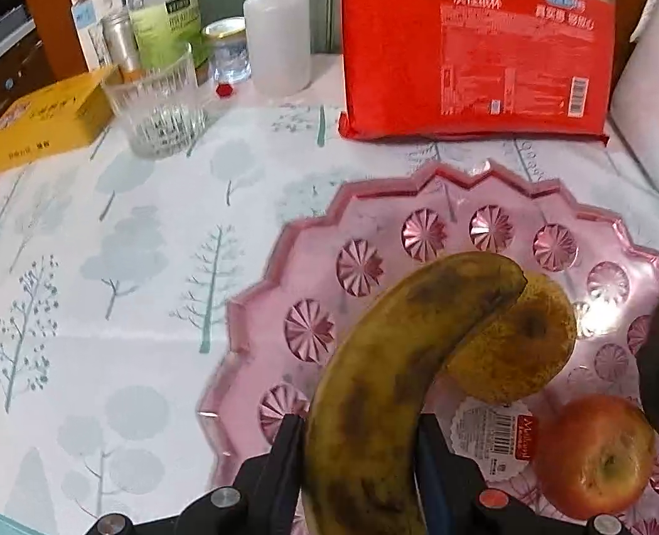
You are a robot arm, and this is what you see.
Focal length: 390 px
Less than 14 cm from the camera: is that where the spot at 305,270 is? No.
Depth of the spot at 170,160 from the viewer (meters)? The depth is 0.319 m.
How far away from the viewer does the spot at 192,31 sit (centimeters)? Roughly 33.7 cm.
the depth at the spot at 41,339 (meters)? Depth: 0.224 m.
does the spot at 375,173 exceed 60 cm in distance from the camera No.
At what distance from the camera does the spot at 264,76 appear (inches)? About 14.0 in.
